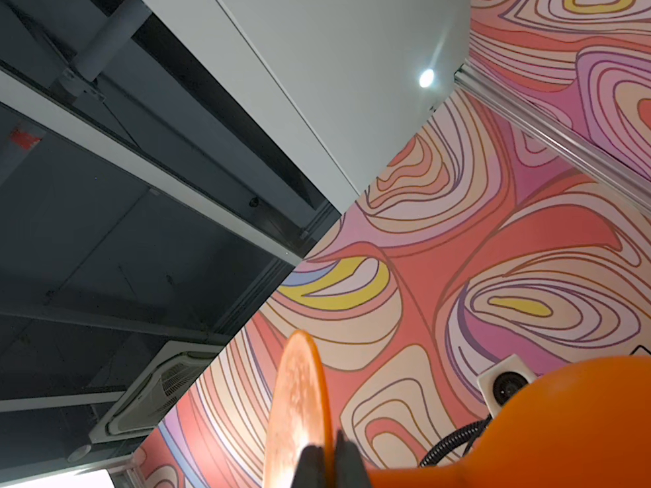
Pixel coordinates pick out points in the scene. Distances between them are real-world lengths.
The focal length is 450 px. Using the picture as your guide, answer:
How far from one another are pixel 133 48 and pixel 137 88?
0.700 ft

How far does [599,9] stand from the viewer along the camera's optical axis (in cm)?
55.5

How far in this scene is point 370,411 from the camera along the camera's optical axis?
81.7 centimetres

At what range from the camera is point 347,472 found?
0.274 ft

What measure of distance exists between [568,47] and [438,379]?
21.35 inches

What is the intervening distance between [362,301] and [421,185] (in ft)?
0.805

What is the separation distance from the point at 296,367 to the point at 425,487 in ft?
0.139

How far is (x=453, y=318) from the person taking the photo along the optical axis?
807 millimetres

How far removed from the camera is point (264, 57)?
200.4 cm

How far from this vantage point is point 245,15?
1799 millimetres

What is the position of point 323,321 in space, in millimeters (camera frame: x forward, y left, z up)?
(884, 6, -141)

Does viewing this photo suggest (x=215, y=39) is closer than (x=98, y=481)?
No

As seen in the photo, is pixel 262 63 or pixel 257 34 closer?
pixel 257 34

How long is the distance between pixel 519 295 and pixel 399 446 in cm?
31.9

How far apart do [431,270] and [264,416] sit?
0.412 m

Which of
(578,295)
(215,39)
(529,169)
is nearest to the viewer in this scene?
(578,295)

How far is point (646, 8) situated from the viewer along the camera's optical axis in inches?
19.95

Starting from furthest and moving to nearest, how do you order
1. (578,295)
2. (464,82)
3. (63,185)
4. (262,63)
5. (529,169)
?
1. (63,185)
2. (262,63)
3. (464,82)
4. (529,169)
5. (578,295)

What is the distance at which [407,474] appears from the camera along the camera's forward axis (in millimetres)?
115

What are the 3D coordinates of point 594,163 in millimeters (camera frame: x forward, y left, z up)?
(771, -470, 133)

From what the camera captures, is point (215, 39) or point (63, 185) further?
point (63, 185)

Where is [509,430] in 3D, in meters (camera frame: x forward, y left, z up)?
(0.118, -0.047, -0.045)

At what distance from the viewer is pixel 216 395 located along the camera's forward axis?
919mm
